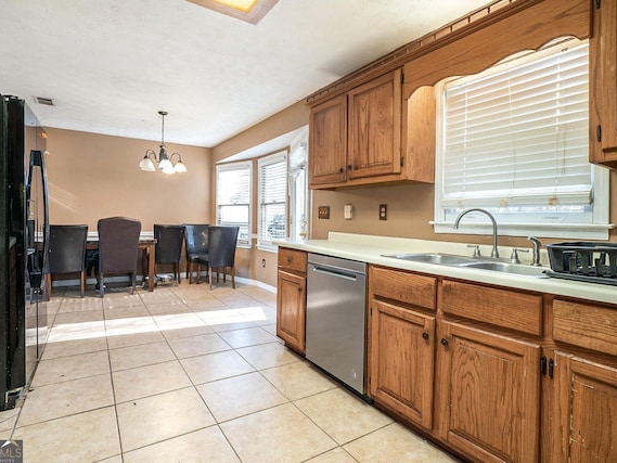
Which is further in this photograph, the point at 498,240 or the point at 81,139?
the point at 81,139

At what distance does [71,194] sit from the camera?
16.8 feet

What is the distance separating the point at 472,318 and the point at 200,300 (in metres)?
3.57

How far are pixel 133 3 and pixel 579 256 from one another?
2.63 m

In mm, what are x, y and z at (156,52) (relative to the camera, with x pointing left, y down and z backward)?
(1190, -1401, -2642)

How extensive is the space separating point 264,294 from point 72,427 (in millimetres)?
3126

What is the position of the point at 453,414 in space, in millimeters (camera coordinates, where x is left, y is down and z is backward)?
(-630, 796, -1496)

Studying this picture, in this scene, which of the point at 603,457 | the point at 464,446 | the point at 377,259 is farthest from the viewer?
the point at 377,259

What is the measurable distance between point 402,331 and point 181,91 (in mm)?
3153

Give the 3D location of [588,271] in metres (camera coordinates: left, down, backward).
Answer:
(-0.96, 0.14, -1.19)

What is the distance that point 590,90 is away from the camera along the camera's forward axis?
4.57ft

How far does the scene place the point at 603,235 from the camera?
1.62 meters

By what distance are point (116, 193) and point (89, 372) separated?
3.89 m

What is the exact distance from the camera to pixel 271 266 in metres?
4.91

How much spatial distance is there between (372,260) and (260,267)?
11.4 ft

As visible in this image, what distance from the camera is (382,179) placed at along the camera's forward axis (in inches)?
92.9

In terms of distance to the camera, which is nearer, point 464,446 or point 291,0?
point 464,446

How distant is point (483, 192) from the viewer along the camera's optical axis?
214 centimetres

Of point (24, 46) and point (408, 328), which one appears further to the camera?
point (24, 46)

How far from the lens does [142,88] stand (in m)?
3.39

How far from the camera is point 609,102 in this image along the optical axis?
4.37ft

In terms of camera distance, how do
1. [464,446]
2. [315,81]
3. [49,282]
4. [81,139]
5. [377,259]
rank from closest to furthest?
[464,446] → [377,259] → [315,81] → [49,282] → [81,139]

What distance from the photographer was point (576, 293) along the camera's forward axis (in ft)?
3.69
